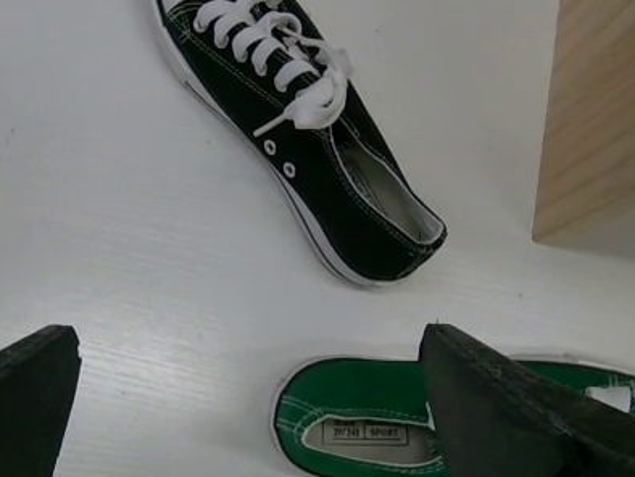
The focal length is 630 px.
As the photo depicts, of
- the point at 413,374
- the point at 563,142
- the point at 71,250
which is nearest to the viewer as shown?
the point at 413,374

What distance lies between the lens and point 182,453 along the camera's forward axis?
0.34 metres

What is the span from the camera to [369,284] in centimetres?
36.9

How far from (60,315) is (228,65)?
0.17 metres

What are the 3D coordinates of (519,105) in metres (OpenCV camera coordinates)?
(0.136, -0.089, 0.439)

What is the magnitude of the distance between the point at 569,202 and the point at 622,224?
0.233ft

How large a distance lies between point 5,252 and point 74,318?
0.06m

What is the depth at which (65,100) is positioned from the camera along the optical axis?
1.254ft

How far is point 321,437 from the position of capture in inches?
11.58

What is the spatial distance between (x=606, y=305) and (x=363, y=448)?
20.7 centimetres

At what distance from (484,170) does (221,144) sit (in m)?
0.17

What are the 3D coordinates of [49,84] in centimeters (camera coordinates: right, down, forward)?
(-16.6, -9.5, 38.3)

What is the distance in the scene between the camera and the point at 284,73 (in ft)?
1.08

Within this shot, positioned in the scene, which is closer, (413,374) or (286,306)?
(413,374)

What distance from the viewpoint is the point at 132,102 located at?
39.0cm

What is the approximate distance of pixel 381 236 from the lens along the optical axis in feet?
1.09

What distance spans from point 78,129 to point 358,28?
0.20 metres

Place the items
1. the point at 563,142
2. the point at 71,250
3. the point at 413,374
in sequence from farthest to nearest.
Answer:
1. the point at 563,142
2. the point at 71,250
3. the point at 413,374

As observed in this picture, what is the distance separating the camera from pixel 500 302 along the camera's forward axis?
39.9cm

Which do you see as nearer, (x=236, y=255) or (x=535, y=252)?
(x=236, y=255)

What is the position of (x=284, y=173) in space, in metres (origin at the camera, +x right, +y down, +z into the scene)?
(-0.019, -0.037, 0.361)

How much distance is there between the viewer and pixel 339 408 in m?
0.30

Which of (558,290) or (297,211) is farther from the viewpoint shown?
(558,290)
